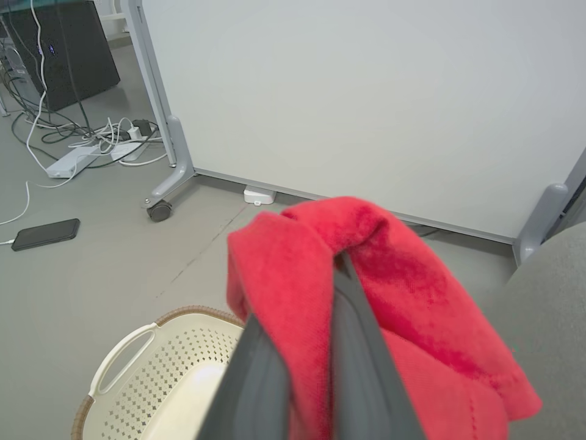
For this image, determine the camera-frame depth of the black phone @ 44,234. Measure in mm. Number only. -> 865
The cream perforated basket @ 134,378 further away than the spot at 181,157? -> Nope.
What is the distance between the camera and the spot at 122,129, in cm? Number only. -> 131.1
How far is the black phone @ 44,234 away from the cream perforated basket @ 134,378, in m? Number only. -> 0.655
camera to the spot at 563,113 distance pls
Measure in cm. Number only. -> 47.9
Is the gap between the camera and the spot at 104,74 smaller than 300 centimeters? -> Yep.
